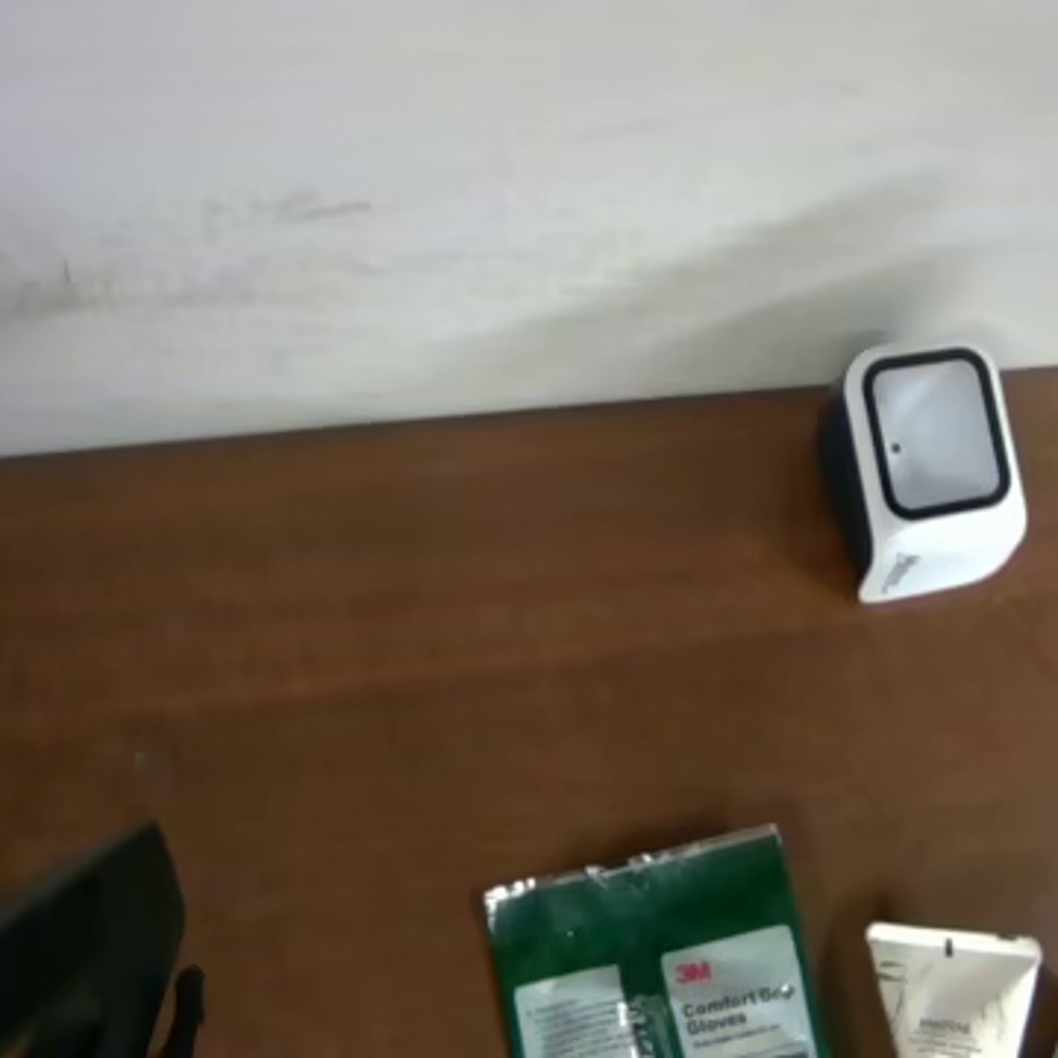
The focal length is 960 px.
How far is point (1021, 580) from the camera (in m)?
0.561
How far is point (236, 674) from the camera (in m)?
0.484
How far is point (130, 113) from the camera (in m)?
0.332
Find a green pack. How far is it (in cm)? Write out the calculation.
Location: (648, 950)
Edges: (504, 1004), (799, 940)
Size in the image = sqrt((799 - 504)^2 + (1004 - 940)^2) = 302 px
Actual size ≈ 13.9 cm
Distance = focal length * actual size / size in the image = 960 * 13.9 / 302 = 44.2 cm
